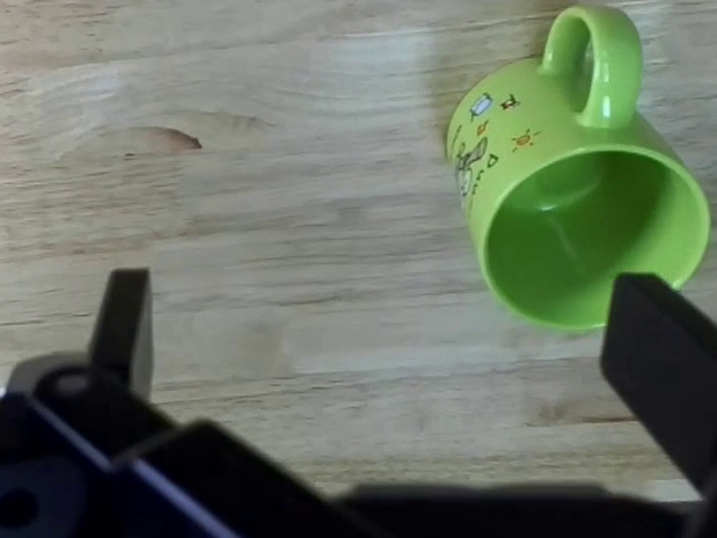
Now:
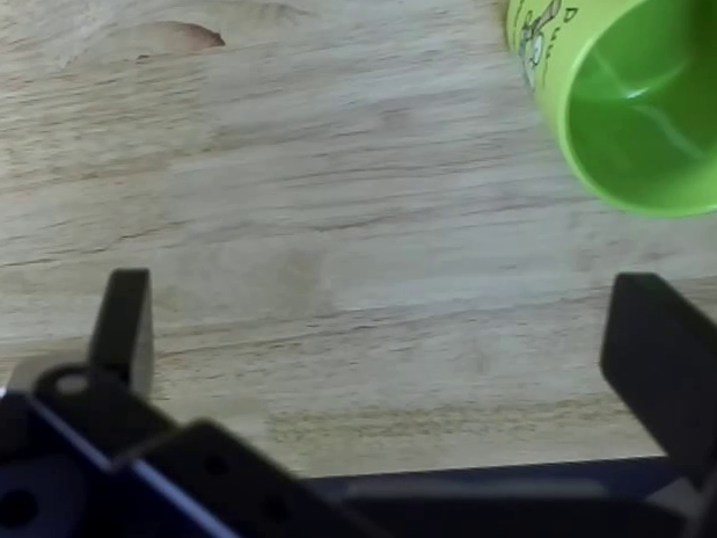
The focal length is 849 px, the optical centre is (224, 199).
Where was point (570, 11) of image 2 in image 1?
[492, 157]
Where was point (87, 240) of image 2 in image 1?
[74, 306]
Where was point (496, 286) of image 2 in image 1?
[435, 358]
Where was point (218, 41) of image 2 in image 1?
[196, 144]
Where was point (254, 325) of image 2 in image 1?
[221, 383]
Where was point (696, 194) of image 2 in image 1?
[593, 311]
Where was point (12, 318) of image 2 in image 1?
[2, 370]
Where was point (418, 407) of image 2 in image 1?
[366, 458]
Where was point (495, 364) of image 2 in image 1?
[434, 423]
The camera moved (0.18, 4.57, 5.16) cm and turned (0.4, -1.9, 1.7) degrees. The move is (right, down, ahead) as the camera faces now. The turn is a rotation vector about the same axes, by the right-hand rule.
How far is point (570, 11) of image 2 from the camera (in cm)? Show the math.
Match in image 1: (492, 157)
Lens distortion: small
Corrected for the turn = (492, 157) rotated by (-0.4, 1.9, -1.7) degrees = (522, 154)
Disparity in y = 154 − 11 = 143 px
Pixels from centre = 154 − 199 = -45 px
Depth = (focal length × move down − pixels from centre × move ahead) ÷ disparity = (849 × 4.57 − (-45) × 5.16) ÷ 143 = (3879.93 − (-232.2)) ÷ 143 = 4112.13 ÷ 143 = 28.8 cm
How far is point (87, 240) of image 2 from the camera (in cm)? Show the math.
Match in image 1: (74, 306)
Lens distortion: small
Corrected for the turn = (74, 306) rotated by (-0.4, 1.9, -1.7) degrees = (106, 315)
Disparity in y = 315 − 240 = 75 px
Pixels from centre = 315 − 199 = 116 px
Depth = (focal length × move down − pixels from centre × move ahead) ÷ disparity = (849 × 4.57 − 116 × 5.16) ÷ 75 = (3879.93 − 598.56) ÷ 75 = 3281.37 ÷ 75 = 43.8 cm
